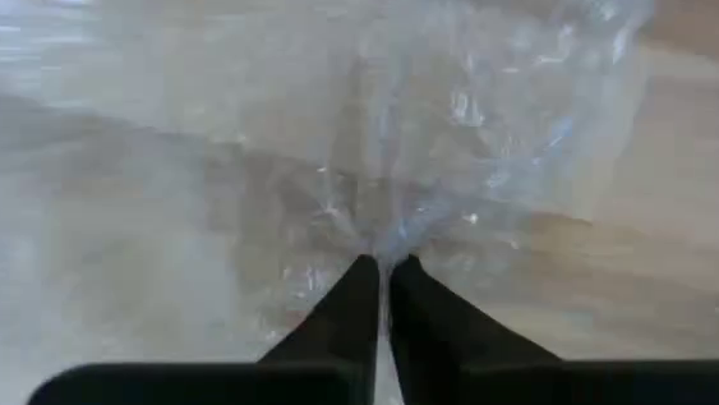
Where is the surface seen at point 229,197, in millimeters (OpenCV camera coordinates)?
(-36, -1, 115)

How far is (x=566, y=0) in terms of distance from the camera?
10.1 cm

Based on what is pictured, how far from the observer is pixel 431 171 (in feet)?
0.360

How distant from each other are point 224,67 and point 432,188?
2.47 inches

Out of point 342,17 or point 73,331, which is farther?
point 73,331

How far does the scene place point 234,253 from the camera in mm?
118

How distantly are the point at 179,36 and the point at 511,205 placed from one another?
9.7cm

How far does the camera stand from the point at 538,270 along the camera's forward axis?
0.114 meters

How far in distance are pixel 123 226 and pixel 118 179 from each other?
0.046ft

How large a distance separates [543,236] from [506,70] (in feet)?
0.146

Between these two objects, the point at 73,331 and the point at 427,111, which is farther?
the point at 73,331

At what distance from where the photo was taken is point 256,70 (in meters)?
0.106

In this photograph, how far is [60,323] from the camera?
0.127m

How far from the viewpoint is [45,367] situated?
0.131 metres

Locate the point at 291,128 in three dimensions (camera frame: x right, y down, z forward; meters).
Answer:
(-0.018, -0.019, 0.109)

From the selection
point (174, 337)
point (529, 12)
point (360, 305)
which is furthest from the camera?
point (174, 337)

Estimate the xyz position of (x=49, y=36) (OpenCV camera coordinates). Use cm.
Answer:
(-8.2, -4.4, 10.7)

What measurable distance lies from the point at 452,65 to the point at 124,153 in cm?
9.2

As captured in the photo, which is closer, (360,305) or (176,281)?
(360,305)

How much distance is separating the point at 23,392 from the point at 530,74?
0.609 ft

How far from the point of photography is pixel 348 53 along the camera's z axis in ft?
0.343

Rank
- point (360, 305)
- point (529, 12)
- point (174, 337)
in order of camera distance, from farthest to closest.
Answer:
point (174, 337) > point (529, 12) > point (360, 305)

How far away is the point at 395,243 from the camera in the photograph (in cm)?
11.3
